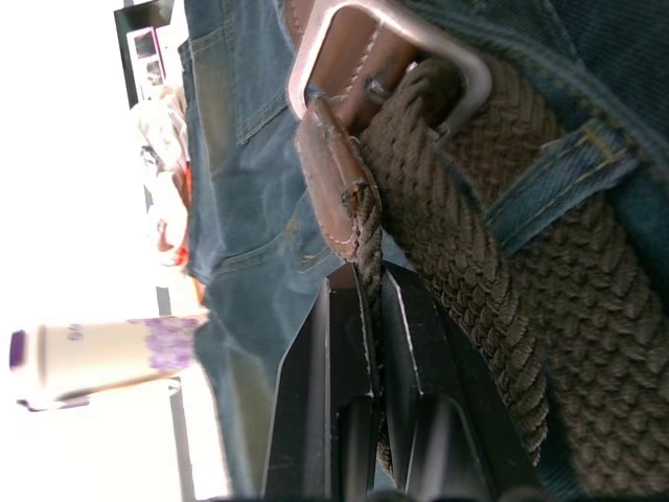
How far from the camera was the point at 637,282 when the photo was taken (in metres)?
0.07

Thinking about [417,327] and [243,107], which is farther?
[243,107]

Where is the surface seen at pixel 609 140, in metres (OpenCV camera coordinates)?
(0.051, -0.021, 0.075)

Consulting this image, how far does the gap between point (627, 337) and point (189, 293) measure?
1.659 feet

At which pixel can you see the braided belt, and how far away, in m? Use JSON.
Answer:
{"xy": [501, 315], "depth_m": 0.076}

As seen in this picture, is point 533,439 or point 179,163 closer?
point 533,439

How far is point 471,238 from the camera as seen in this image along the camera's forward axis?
79 mm

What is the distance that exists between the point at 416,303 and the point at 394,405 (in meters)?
0.02

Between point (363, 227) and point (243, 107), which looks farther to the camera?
point (243, 107)

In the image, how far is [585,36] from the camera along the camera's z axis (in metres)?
0.08

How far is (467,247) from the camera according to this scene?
7.9 cm

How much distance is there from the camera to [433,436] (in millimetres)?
61

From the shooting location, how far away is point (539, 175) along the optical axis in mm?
84

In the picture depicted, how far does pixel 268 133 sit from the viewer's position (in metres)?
0.27

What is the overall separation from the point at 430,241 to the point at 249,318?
236 mm

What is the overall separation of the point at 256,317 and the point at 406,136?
22.8 centimetres

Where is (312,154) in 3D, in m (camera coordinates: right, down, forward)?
(-0.006, -0.025, 0.104)

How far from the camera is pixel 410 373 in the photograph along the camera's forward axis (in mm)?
63
